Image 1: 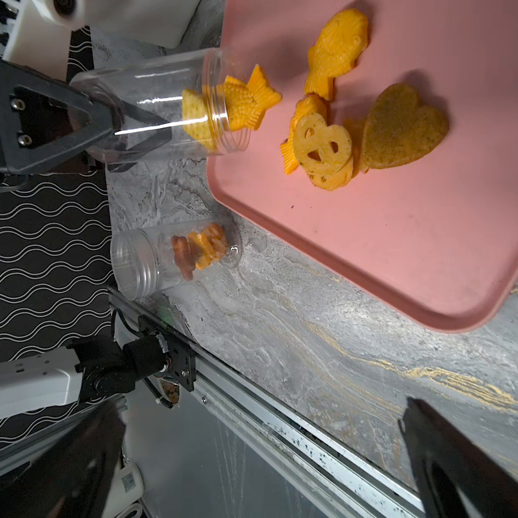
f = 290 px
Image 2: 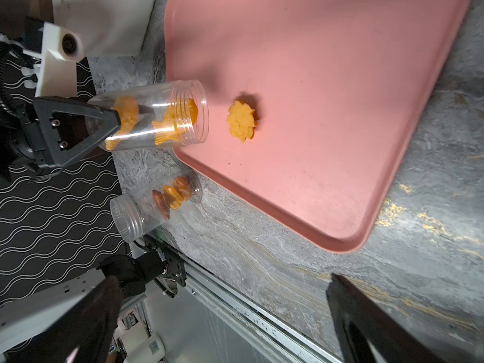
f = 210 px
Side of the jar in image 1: left.
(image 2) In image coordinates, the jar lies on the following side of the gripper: left.
